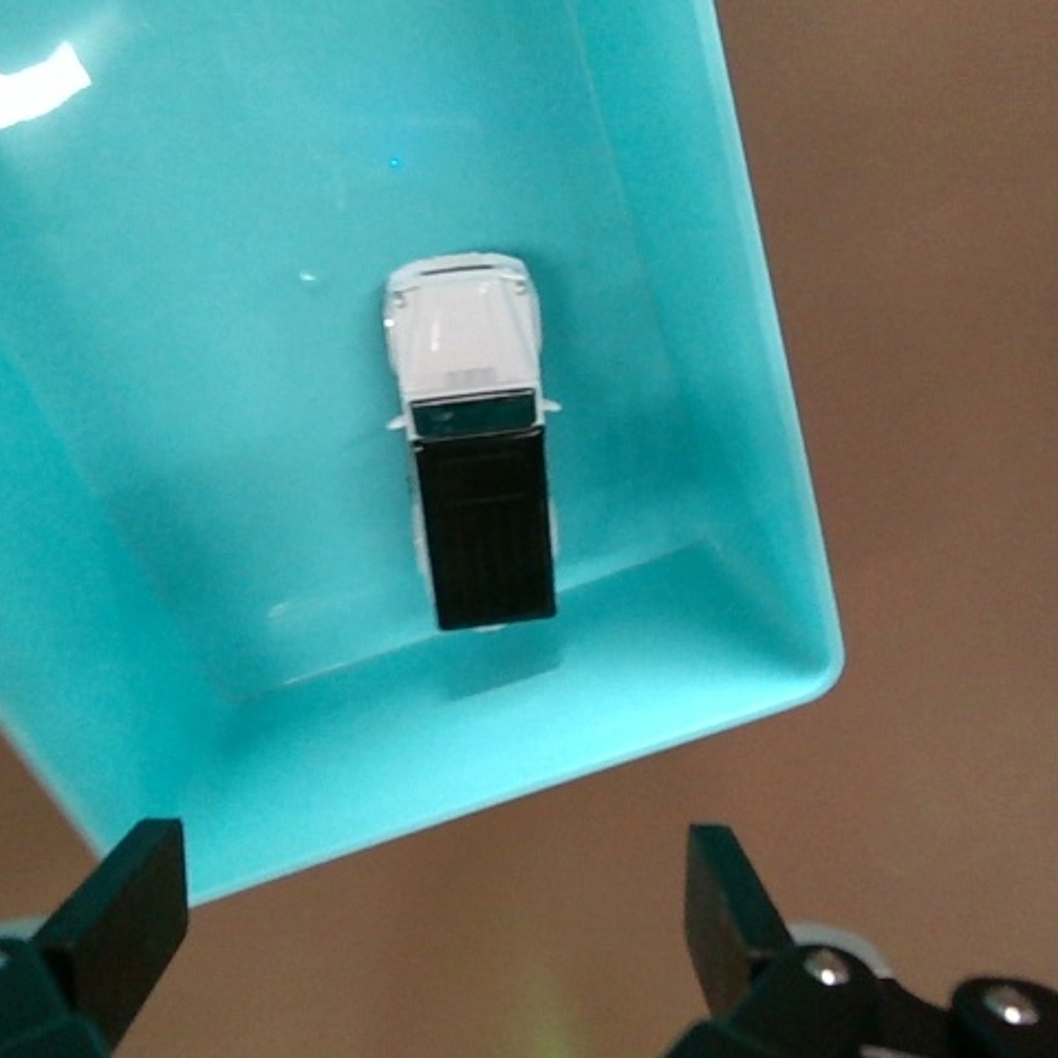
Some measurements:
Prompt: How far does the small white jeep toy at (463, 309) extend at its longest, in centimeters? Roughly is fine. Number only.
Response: 13

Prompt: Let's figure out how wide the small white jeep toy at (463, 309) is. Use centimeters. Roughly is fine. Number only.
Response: 4

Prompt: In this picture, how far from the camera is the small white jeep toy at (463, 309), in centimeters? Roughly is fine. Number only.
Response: 28

